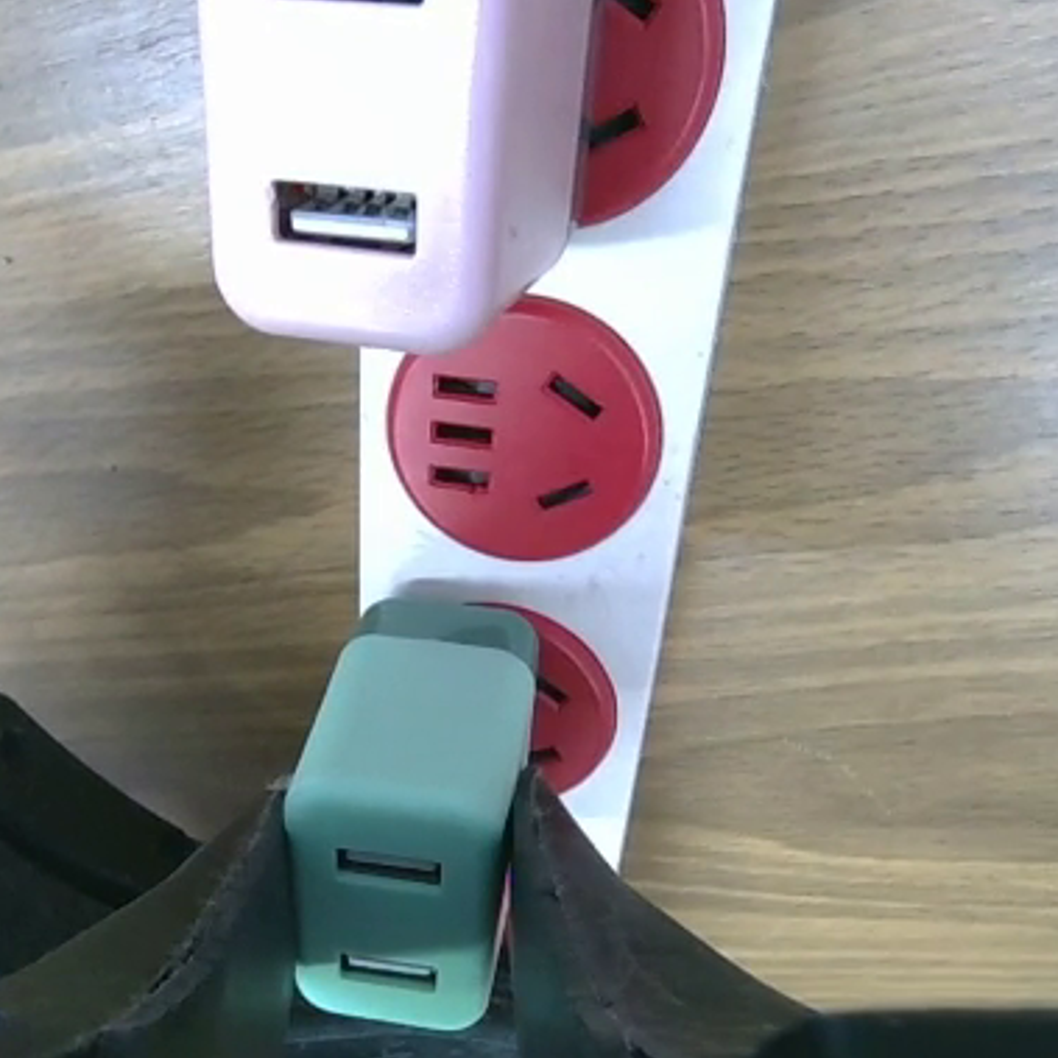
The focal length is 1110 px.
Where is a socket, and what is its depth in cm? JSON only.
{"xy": [523, 431], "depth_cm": 14.1}
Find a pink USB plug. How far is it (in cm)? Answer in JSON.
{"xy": [392, 129], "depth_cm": 8.2}
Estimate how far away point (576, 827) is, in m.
0.125
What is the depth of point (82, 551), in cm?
21.9
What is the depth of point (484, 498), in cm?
14.8
